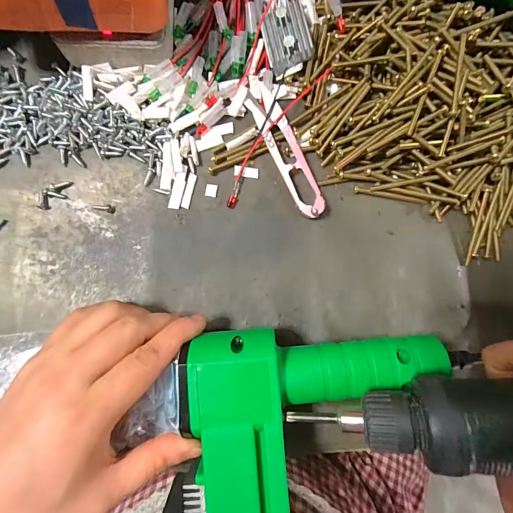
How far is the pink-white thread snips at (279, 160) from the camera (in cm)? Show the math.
Endpoints: (254, 80), (322, 212)
Real size ≈ 10.8 cm
Size in the image = √((322 − 254)² + (212 − 80)²) = 148 px
Focal length ≈ 310 px
Distance from the camera = focal length × real size ÷ size in the image = 310 × 10.8 ÷ 148 = 22.6 cm
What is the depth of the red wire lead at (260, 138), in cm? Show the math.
Endpoints: (328, 67), (228, 208)
Real size ≈ 12.6 cm
Size in the image = √((328 − 228)² + (208 − 67)²) = 173 px
Distance from the camera = focal length × real size ÷ size in the image = 310 × 12.6 ÷ 173 = 22.6 cm
